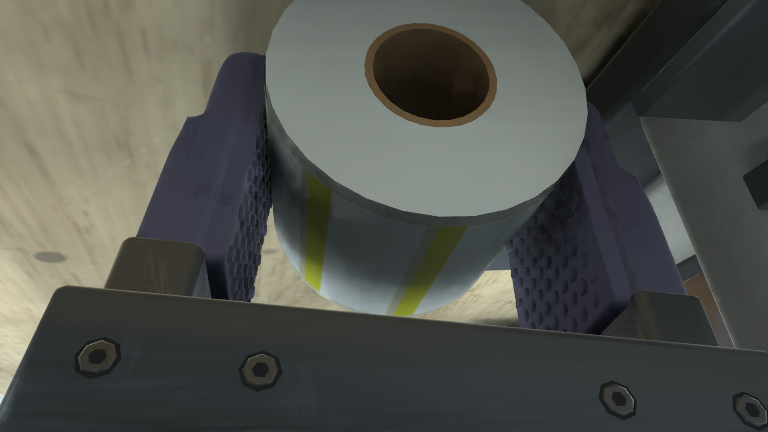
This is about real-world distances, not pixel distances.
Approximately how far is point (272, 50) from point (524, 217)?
0.054 m

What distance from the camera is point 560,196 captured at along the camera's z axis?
0.355ft

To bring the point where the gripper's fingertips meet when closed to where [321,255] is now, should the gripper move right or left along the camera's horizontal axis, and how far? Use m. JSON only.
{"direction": "left", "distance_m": 0.018}

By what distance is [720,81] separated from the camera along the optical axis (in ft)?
0.305

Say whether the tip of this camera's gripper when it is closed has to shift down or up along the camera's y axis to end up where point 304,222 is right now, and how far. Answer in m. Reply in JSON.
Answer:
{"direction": "down", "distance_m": 0.019}

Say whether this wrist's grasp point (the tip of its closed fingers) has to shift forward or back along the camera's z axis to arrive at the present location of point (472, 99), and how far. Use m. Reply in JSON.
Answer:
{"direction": "back", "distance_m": 0.020}

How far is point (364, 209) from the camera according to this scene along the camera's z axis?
0.289 feet

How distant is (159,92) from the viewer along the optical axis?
0.138m

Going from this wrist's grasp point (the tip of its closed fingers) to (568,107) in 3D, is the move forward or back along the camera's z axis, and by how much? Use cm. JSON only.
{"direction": "back", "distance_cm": 2.9}

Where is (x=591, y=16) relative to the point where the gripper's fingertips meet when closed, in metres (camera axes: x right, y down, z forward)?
(0.046, -0.031, 0.004)

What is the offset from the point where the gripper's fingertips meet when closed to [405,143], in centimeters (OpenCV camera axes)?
(-0.1, 0.6, -3.9)

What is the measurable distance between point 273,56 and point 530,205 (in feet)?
0.171

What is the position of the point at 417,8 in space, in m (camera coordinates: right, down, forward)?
(0.007, -0.041, 0.107)

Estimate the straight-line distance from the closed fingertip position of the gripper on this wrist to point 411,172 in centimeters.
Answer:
4.2

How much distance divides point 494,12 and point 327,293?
0.072 meters

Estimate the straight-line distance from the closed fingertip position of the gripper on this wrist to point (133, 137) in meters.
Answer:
0.078

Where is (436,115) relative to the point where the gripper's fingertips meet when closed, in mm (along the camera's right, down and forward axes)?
(7, -5, -5)

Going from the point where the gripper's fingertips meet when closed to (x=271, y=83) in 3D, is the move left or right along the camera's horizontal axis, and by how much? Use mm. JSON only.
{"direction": "left", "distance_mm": 24}

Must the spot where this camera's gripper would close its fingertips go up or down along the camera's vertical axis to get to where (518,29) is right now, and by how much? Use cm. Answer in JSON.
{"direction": "up", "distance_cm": 1.9}

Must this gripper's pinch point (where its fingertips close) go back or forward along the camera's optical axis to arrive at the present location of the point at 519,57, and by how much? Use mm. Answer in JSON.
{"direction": "back", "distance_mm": 25}
